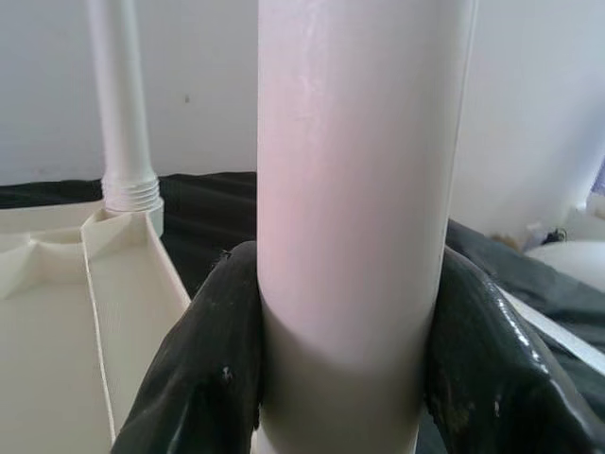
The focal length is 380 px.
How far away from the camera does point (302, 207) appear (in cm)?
6.2

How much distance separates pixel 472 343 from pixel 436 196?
0.95 inches

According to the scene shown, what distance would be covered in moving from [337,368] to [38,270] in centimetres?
29.7

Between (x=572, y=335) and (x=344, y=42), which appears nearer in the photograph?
(x=344, y=42)

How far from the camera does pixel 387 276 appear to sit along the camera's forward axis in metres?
0.06

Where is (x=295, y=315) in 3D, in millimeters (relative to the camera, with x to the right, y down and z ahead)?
(-1, 15, 65)

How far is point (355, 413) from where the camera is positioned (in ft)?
0.22

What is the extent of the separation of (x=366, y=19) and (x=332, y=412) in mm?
65

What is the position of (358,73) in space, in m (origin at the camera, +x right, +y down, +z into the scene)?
(0.008, -0.022, 0.056)

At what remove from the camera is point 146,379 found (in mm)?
61

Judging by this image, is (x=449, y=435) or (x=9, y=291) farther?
(x=9, y=291)

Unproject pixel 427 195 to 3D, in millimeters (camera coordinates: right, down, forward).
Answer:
(20, -5, 61)

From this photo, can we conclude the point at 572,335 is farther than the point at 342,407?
Yes

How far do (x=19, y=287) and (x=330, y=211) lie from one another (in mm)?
304

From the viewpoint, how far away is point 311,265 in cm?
6.2

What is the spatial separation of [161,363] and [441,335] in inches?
1.85

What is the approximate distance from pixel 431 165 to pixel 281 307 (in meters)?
0.03

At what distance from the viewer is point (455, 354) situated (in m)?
0.06

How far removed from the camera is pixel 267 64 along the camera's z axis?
0.06 meters

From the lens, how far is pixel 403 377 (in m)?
0.07

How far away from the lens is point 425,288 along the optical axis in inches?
2.56
